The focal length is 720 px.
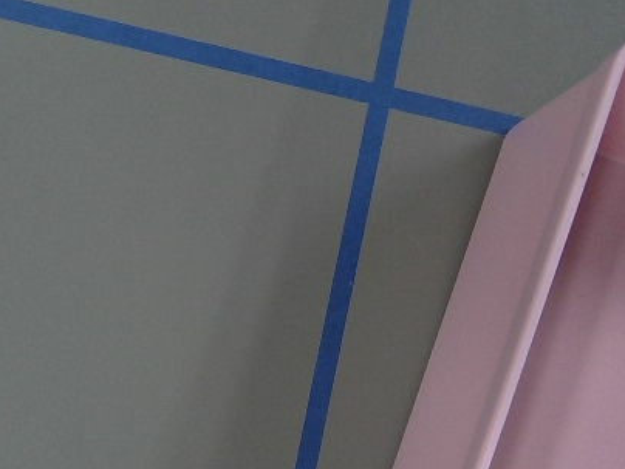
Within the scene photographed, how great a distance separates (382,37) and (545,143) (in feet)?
0.32

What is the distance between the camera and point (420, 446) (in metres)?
0.31

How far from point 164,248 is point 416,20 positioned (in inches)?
6.24

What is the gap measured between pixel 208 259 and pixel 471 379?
127 millimetres

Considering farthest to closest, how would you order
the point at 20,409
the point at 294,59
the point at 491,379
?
1. the point at 294,59
2. the point at 20,409
3. the point at 491,379

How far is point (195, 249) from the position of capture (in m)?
0.33

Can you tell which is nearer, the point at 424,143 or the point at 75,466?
the point at 75,466

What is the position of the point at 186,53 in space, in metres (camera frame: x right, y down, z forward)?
(-0.057, -0.082, 0.329)

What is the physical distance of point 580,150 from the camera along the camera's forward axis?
0.25 metres

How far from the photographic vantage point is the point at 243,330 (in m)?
0.33

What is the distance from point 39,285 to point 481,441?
198 millimetres

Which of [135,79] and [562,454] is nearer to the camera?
[135,79]

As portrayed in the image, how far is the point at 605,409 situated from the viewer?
35.3 centimetres

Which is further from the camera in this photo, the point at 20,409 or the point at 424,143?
the point at 424,143

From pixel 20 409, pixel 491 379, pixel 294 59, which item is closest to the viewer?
pixel 491 379

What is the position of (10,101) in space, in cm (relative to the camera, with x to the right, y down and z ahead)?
(-13.4, -5.9, 31.5)

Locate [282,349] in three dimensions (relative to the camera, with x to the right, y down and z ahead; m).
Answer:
(-0.014, 0.053, 0.330)

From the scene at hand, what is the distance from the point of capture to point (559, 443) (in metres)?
0.35

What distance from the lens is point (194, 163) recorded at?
0.33 m

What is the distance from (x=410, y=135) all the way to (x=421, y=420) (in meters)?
0.13

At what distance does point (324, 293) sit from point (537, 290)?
0.11 meters

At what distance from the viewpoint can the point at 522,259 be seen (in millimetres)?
268

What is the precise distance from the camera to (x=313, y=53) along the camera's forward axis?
0.34 m
